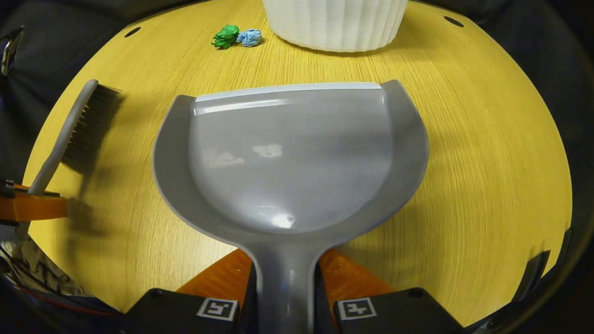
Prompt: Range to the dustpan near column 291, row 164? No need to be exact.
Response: Roughly 16 cm

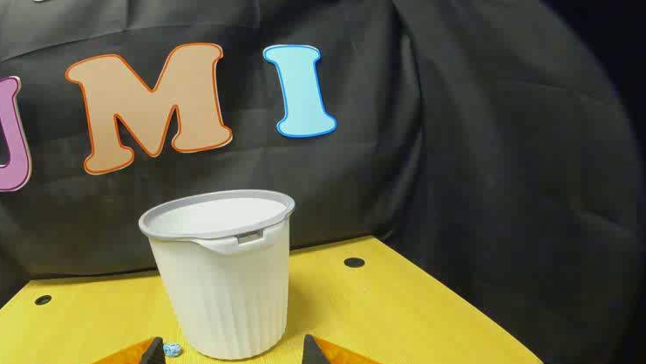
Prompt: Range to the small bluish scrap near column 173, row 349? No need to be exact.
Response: Roughly 30 cm

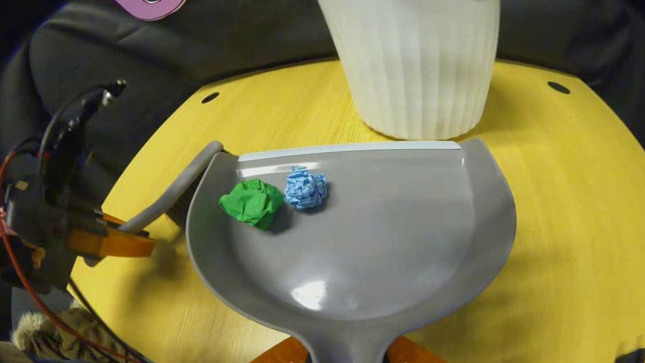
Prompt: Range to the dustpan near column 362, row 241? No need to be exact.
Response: Roughly 16 cm

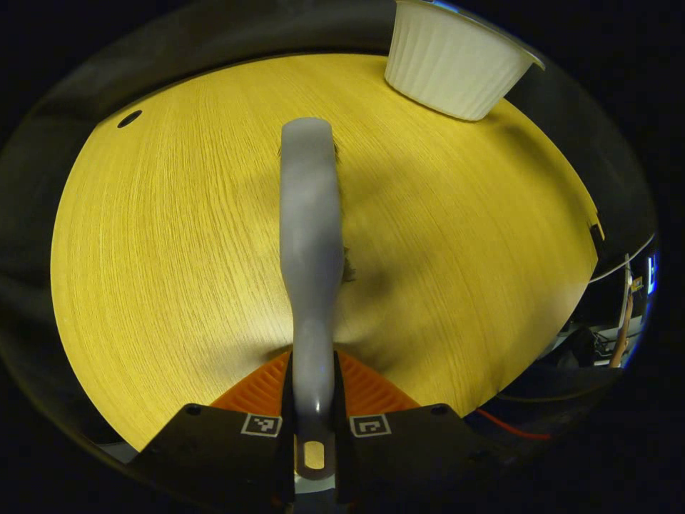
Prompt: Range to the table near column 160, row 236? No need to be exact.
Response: Roughly 13 cm

